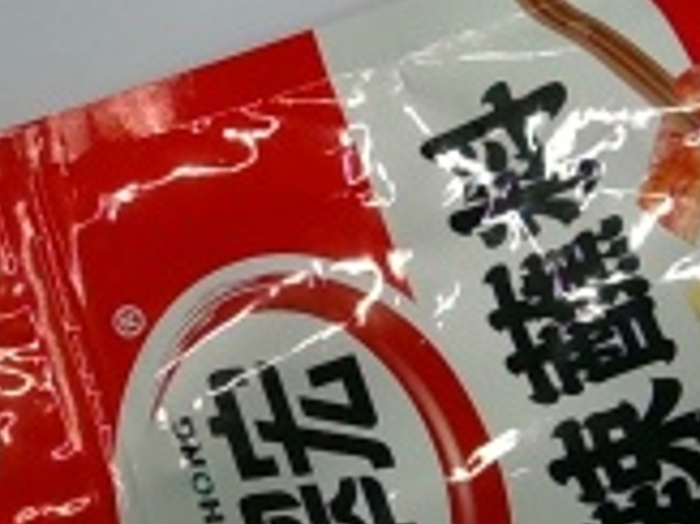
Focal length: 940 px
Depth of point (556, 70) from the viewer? 165 millimeters.
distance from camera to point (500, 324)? 161 millimeters.
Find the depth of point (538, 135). 164 millimeters.
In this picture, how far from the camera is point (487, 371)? 160 millimeters.
